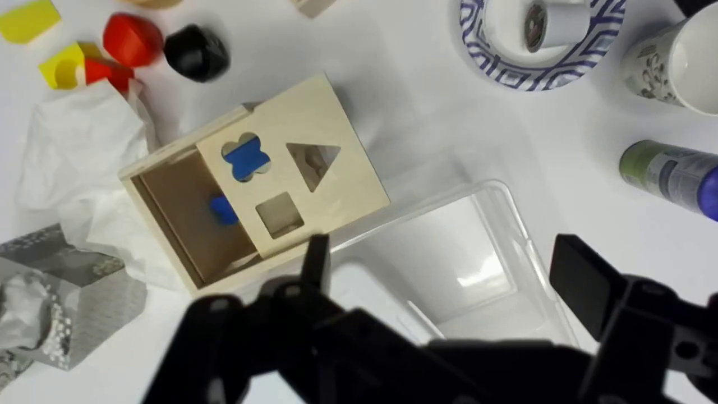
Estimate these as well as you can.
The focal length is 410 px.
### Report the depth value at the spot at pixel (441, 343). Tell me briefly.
The spot at pixel (441, 343) appears at a camera distance of 0.097 meters.

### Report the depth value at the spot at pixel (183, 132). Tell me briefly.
The spot at pixel (183, 132) appears at a camera distance of 0.505 meters.

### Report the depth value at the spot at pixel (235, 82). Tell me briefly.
The spot at pixel (235, 82) appears at a camera distance of 0.481 meters.

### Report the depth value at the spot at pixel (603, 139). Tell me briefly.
The spot at pixel (603, 139) appears at a camera distance of 0.451 meters.

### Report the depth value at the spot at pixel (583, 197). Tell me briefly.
The spot at pixel (583, 197) appears at a camera distance of 0.470 meters.

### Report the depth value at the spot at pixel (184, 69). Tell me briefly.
The spot at pixel (184, 69) appears at a camera distance of 0.429 meters.

